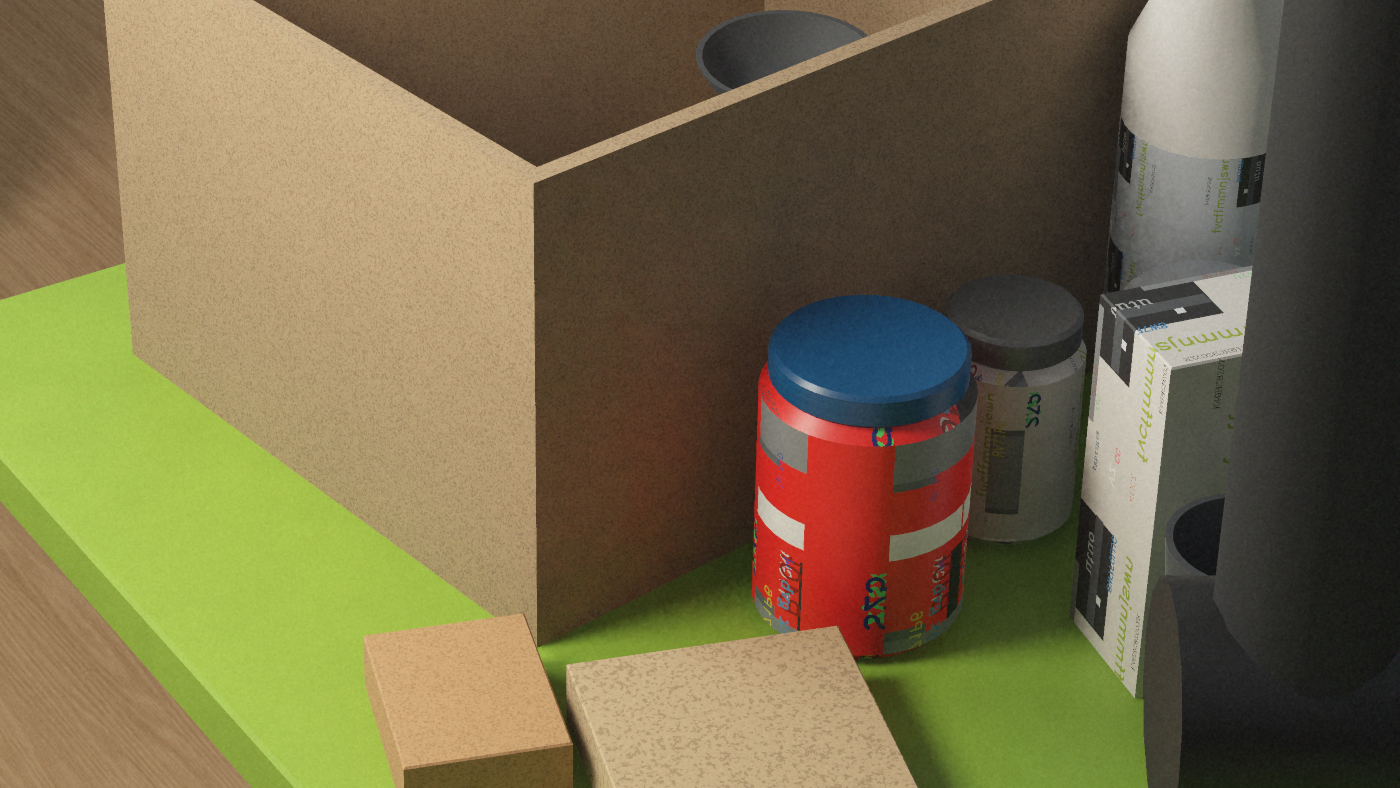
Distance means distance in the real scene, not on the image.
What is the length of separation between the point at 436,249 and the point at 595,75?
0.373 meters

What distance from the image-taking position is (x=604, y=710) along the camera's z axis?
133.8 cm

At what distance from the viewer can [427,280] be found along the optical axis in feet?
4.539

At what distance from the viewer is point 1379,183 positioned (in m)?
1.031

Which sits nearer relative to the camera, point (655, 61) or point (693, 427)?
point (693, 427)

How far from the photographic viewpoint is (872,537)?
1377 millimetres

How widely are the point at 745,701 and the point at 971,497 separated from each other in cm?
17.9

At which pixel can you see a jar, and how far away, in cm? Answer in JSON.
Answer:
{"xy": [1022, 403], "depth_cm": 144.2}

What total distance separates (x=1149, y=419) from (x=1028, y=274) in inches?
8.54

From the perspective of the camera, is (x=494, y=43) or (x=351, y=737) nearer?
(x=351, y=737)

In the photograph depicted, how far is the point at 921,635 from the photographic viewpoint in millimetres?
1413

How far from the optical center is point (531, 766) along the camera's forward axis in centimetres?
132.5

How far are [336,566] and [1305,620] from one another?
0.496 metres

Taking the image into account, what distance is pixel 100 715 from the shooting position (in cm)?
290.4

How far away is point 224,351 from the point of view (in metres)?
1.537

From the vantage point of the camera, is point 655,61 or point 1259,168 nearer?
point 1259,168

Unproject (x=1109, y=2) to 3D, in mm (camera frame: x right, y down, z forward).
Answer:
(179, -171, 1498)

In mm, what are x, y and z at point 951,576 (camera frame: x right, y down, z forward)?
(104, 75, 1411)
